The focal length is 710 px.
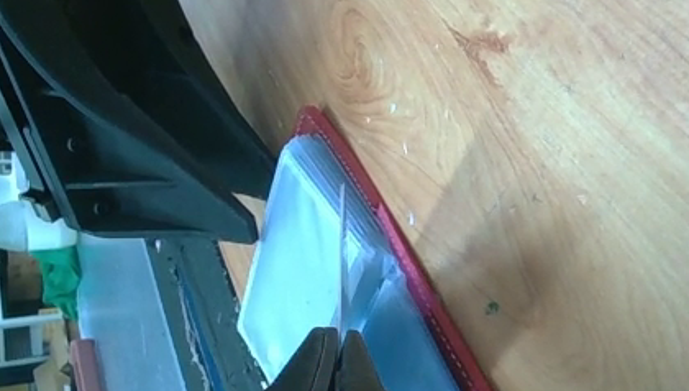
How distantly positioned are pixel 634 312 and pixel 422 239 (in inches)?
3.09

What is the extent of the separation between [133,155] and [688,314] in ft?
0.676

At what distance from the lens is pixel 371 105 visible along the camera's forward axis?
0.767 feet

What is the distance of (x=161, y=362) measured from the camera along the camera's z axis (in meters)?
0.523

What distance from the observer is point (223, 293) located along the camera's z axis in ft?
1.268

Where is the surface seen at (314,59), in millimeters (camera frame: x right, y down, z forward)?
(-11, -50, 271)

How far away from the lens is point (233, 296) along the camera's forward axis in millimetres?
375

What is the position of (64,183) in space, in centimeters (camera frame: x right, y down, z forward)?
(-11.0, -0.4, 28.2)

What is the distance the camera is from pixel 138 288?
0.588m

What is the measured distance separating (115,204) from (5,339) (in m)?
4.812

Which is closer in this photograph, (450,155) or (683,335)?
(683,335)

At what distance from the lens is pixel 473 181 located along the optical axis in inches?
7.33

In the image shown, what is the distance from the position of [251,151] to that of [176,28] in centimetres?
5.8

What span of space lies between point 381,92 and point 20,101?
0.138m

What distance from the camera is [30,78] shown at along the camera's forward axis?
0.265 m

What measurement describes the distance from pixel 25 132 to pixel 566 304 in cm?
21.7

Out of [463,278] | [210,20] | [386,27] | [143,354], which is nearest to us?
[463,278]

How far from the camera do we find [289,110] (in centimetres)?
29.5

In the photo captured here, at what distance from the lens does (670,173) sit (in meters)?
0.131

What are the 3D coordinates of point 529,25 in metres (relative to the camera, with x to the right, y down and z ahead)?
(0.043, -0.039, 0.166)

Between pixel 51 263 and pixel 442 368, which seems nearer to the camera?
pixel 442 368

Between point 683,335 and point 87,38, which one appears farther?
point 87,38

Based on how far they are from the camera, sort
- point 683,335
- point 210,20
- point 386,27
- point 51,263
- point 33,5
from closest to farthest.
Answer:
point 683,335 → point 386,27 → point 33,5 → point 210,20 → point 51,263
